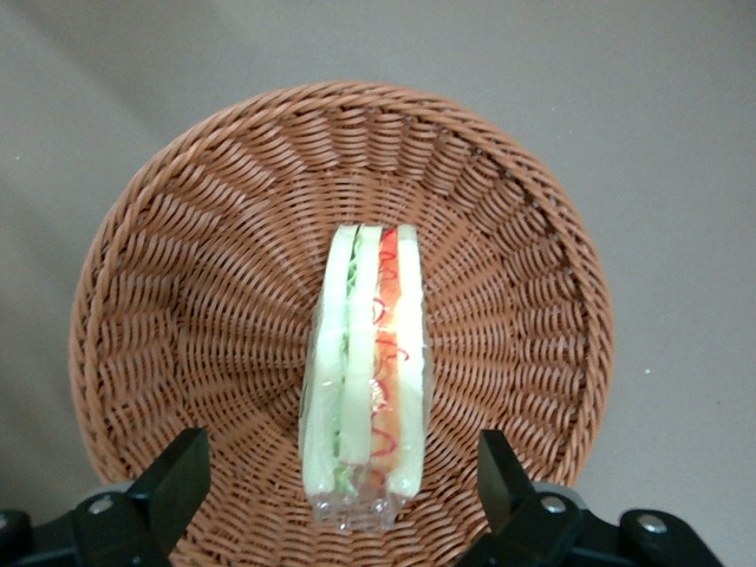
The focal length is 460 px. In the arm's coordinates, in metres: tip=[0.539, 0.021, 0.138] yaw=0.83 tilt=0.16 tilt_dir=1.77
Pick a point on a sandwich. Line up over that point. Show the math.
Sandwich: at (363, 372)
Where the gripper would land: (345, 414)
Offset right in the picture ≈ 0.008 m
Offset up in the picture ≈ 0.014 m
Picture right, in the arm's axes = (cos(yaw), sin(yaw)) = (cos(0.83), sin(0.83)) = (0.675, 0.738)
Picture up, in the arm's axes = (-sin(yaw), cos(yaw)) = (-0.738, 0.675)
Move = offset right × picture right + offset up × picture up = 0.008 × (0.675, 0.738) + 0.014 × (-0.738, 0.675) = (-0.005, 0.015) m
New position = tip + move = (0.539, 0.021) + (-0.005, 0.015) = (0.534, 0.036) m
Length of the move = √((-0.005)² + 0.015²) = 0.016 m
Lined up before the move (within 0.02 m)? 0.016 < 0.02, so yes
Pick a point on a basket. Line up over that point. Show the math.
Basket: at (177, 285)
Where the gripper would land: (345, 414)
Offset right in the picture ≈ -0.100 m
Offset up in the picture ≈ 0.051 m
Picture right, in the arm's axes = (cos(yaw), sin(yaw)) = (cos(0.83), sin(0.83)) = (0.675, 0.738)
Picture up, in the arm's axes = (-sin(yaw), cos(yaw)) = (-0.738, 0.675)
Move = offset right × picture right + offset up × picture up = -0.100 × (0.675, 0.738) + 0.051 × (-0.738, 0.675) = (-0.105, -0.039) m
New position = tip + move = (0.539, 0.021) + (-0.105, -0.039) = (0.434, -0.018) m
Length of the move = √((-0.105)² + (-0.039)²) = 0.112 m
Lined up before the move (within 0.02 m)? 0.112 ≥ 0.02, so no
